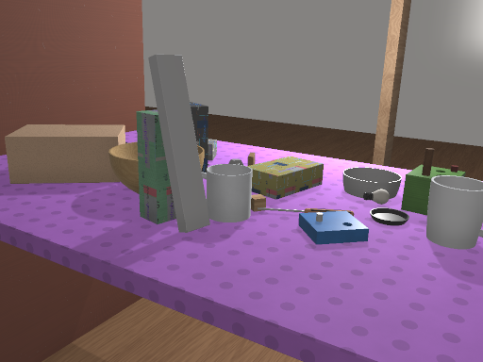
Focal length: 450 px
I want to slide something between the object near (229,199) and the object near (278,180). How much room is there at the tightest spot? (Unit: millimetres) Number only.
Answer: 81
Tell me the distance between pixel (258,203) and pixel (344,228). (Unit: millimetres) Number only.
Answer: 163
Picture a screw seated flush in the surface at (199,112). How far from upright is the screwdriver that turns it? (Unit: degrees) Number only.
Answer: 90
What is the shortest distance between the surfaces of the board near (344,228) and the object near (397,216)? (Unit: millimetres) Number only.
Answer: 46
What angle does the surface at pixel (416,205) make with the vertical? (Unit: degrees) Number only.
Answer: 0
